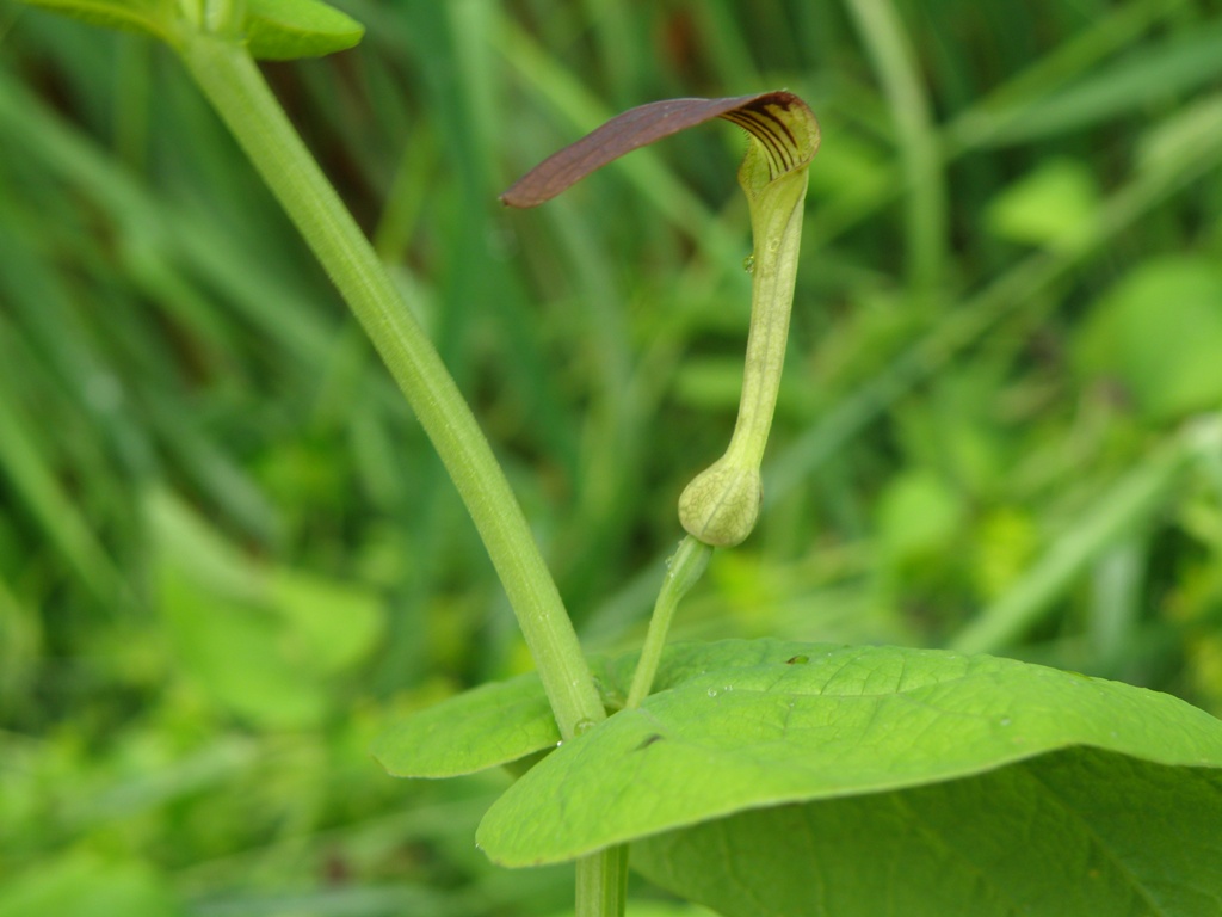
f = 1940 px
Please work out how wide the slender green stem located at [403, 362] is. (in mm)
3 millimeters
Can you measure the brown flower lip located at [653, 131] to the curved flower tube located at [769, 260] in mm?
21 millimeters
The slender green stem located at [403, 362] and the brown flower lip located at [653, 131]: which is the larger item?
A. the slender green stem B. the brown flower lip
A
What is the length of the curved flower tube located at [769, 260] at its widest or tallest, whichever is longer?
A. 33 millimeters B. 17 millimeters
A
